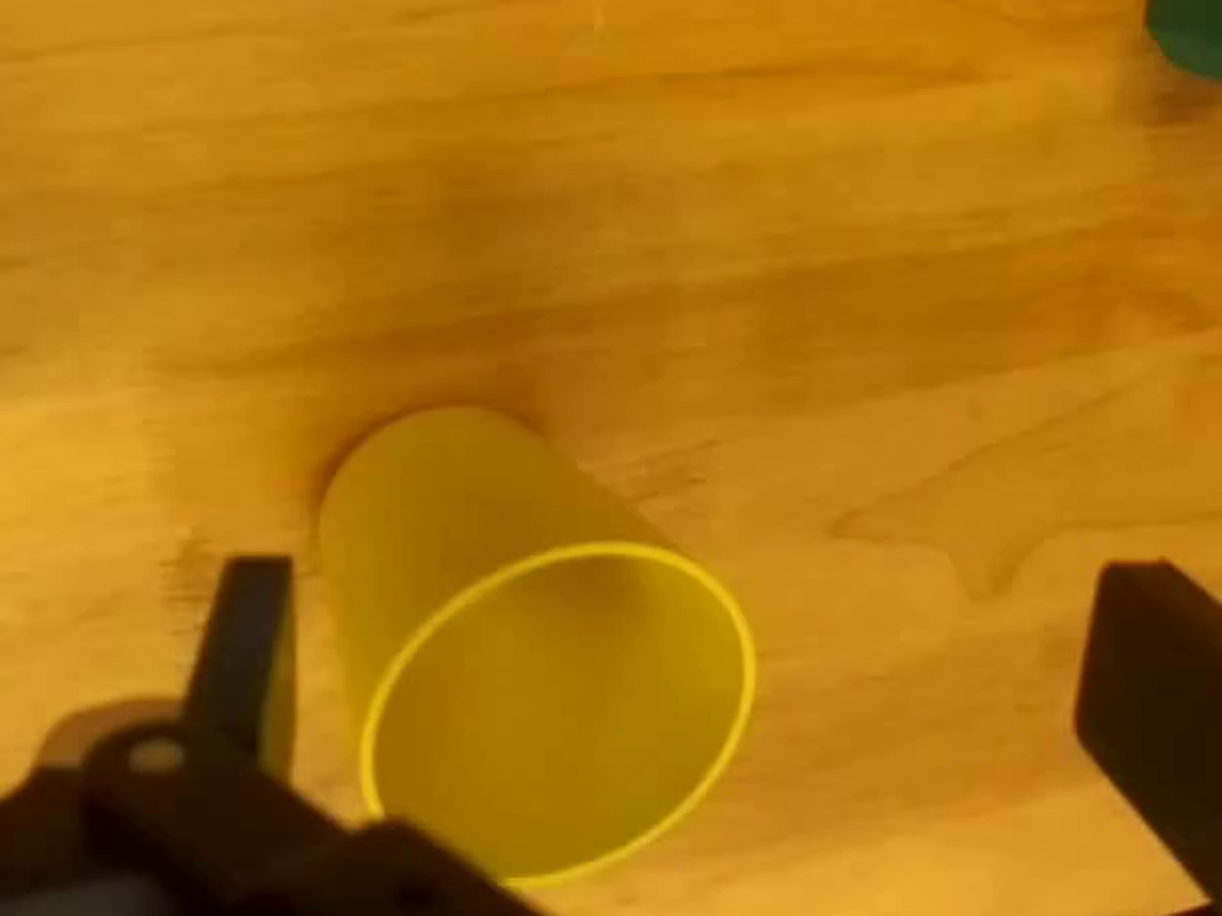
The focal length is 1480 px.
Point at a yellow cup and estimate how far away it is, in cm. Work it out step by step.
Position in the image: (538, 641)
Endpoints: (320, 520), (692, 805)
Span in the image = sqrt((692 - 320)**2 + (805 - 520)**2) = 469 px
Physical span ~ 9.6 cm
Distance = focal length * physical span / span in the image = 1480 * 9.6 / 469 = 30.3 cm
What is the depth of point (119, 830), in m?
0.109
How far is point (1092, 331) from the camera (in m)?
0.374
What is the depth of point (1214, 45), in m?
0.321
